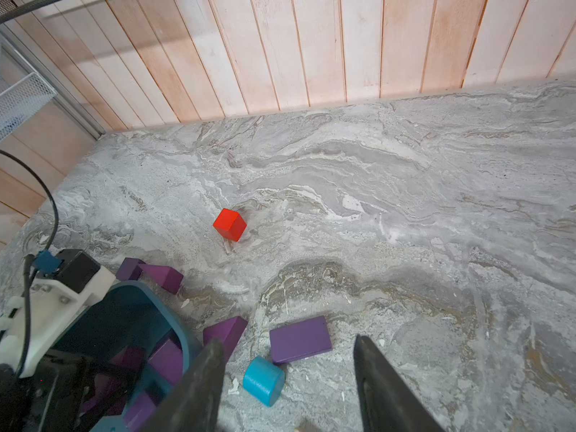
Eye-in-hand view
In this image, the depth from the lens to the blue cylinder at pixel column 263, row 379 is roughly 22.4 centimetres.
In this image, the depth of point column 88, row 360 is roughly 21.2 centimetres.
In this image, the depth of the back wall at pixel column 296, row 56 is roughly 44.7 centimetres.
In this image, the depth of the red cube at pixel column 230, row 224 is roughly 33.5 centimetres.
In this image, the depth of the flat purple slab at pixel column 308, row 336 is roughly 24.5 centimetres.
